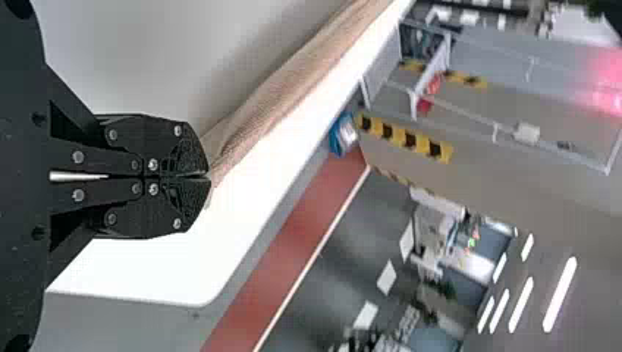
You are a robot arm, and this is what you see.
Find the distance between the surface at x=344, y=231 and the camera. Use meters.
Roughly 3.62 m
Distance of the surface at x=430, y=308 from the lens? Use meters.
Roughly 12.75 m
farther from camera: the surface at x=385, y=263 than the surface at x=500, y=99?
Yes
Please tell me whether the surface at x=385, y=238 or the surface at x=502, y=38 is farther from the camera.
The surface at x=385, y=238
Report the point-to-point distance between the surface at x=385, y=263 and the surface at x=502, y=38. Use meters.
Roughly 4.69 m
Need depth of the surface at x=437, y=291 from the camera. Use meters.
Roughly 12.86 m
